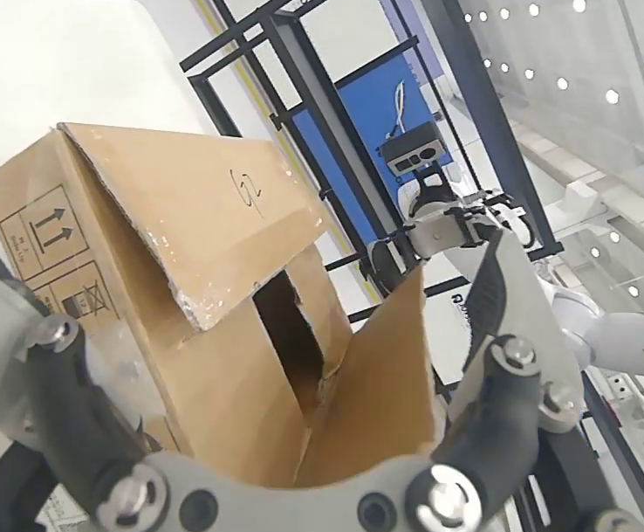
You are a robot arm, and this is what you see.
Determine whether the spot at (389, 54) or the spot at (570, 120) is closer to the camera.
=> The spot at (389, 54)
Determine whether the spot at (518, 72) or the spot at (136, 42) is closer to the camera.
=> The spot at (136, 42)
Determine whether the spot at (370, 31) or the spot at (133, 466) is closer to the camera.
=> The spot at (133, 466)
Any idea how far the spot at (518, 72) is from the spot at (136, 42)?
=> Around 23.3 ft
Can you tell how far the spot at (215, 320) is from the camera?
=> Around 0.7 ft
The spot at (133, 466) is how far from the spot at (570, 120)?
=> Around 25.0 ft
